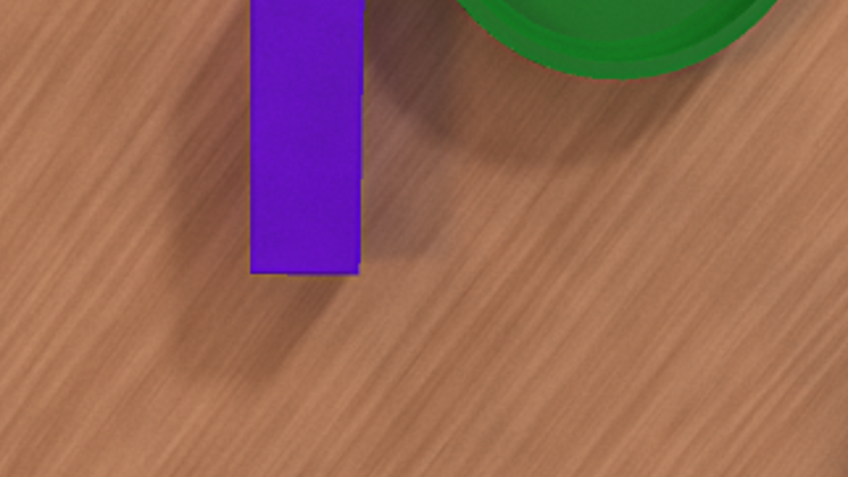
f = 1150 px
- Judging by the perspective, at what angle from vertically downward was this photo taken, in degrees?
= 8
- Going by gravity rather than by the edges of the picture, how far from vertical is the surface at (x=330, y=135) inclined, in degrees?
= 90
